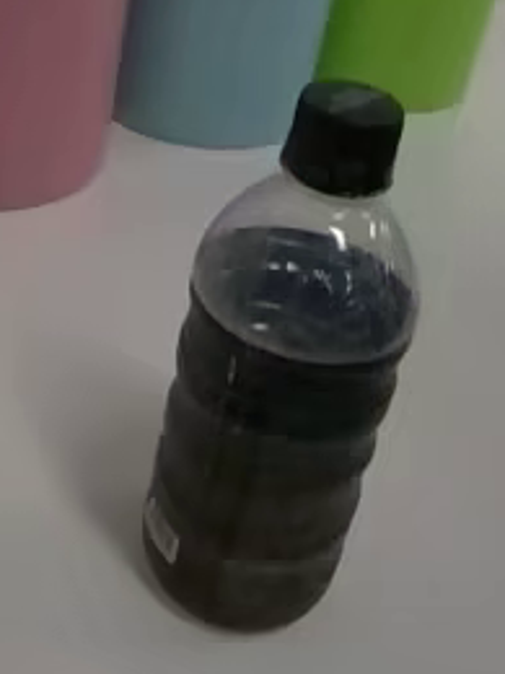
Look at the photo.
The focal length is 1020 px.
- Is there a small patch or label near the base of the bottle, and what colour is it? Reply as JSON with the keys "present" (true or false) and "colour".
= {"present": true, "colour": "white"}
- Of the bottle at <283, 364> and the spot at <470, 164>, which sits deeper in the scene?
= spot at <470, 164>
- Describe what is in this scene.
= A clear plastic bottle with a black cap stands on a pale surface, mostly filled with dark liquid. Behind it are the lower parts of three rounded, cup-like objects in pink, blue and green.
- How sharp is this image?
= Soft and slightly blurry
